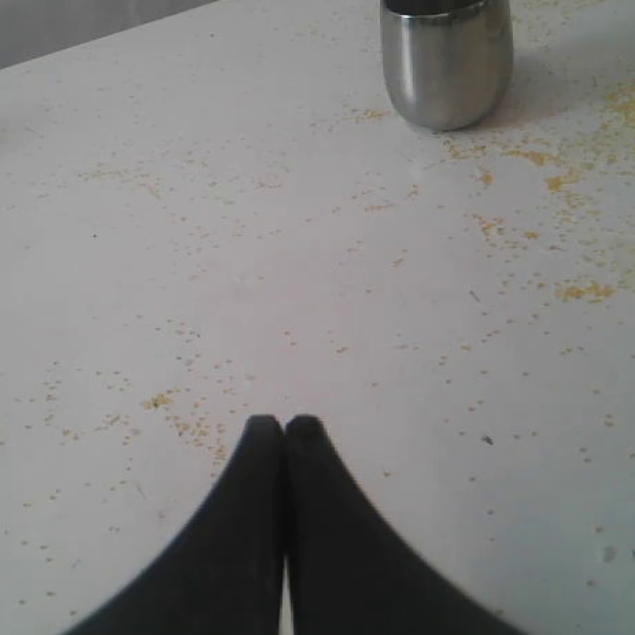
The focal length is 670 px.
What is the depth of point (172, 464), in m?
0.280
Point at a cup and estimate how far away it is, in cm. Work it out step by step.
Position in the image: (447, 34)
Opposite edges: (383, 58), (512, 58)
Size in the image = 512 - 383 = 129 px
Physical size ≈ 7.1 cm
Depth = focal length * physical size / size in the image = 670 * 7.1 / 129 = 36.9 cm
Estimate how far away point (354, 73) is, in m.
0.490
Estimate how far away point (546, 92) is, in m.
0.410
